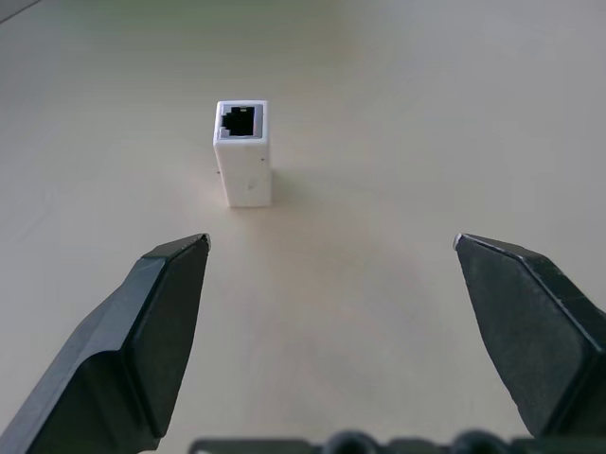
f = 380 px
Measured in 3D, the distance from point 347,239 to point 383,246 is 14 millimetres.
The z-distance from the camera to point 347,239 is 141 millimetres.
As far as I can tell, point 383,246 is 139 millimetres from the camera.
Point 320,218 sits 147 millimetres from the camera.
From the viewpoint of this photo, point 548,272 is 72 millimetres away.
The estimated depth of point 335,230 from the camera is 144 millimetres.
In this image, the depth of point 419,364 is roughly 112 millimetres.
The camera is separated from point 251,192 by 141 millimetres.
